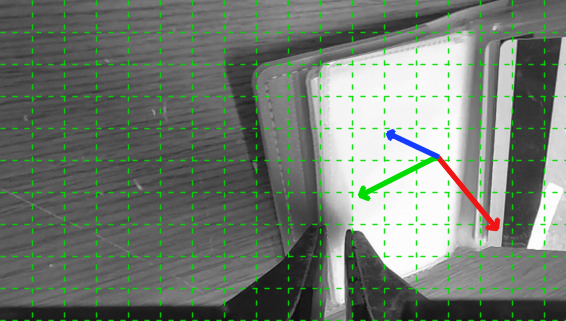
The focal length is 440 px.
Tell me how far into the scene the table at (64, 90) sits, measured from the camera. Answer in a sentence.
The camera sees the table at (64, 90) at a depth of 11.6 centimeters.
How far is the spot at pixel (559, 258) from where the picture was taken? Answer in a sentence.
The camera is separated from the spot at pixel (559, 258) by 23.9 centimeters.
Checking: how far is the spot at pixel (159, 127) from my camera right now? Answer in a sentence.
The range from the camera to the spot at pixel (159, 127) is 12.8 centimeters.
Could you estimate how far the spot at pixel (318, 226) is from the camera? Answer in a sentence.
The scene depth at the spot at pixel (318, 226) is 15.1 centimeters.
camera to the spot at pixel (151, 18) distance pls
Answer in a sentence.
The camera's distance to the spot at pixel (151, 18) comes out to 11.7 centimeters.
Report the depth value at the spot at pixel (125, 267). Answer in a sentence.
Looking through the camera, the spot at pixel (125, 267) is about 14.0 centimeters away.
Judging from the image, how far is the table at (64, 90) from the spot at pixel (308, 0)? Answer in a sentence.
Measured in 3D, the distance from the table at (64, 90) to the spot at pixel (308, 0) is 6.9 centimeters.
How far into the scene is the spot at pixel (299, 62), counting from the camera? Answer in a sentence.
The camera is separated from the spot at pixel (299, 62) by 13.2 centimeters.
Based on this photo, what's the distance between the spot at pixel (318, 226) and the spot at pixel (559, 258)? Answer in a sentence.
Going straight from the spot at pixel (318, 226) to the spot at pixel (559, 258) covers 17.9 centimeters.
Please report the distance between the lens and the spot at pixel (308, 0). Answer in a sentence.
The spot at pixel (308, 0) sits 12.8 centimeters from the camera.
